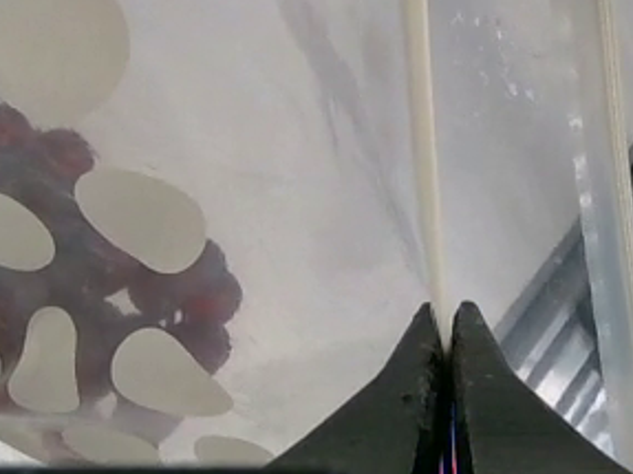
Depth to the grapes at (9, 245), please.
Roughly 33.6 cm.
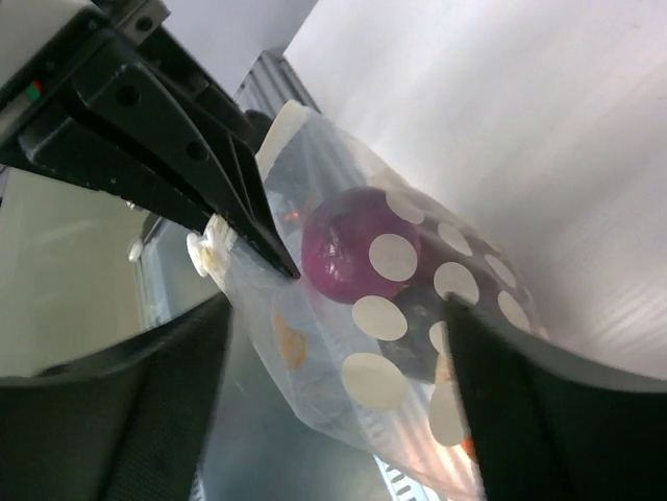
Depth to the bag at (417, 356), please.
Roughly 23.1 cm.
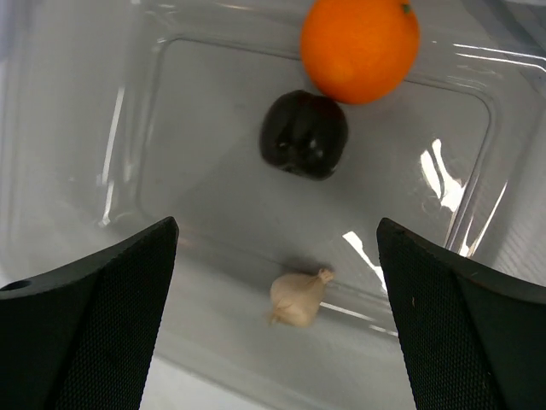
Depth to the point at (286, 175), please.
Roughly 29.3 cm.
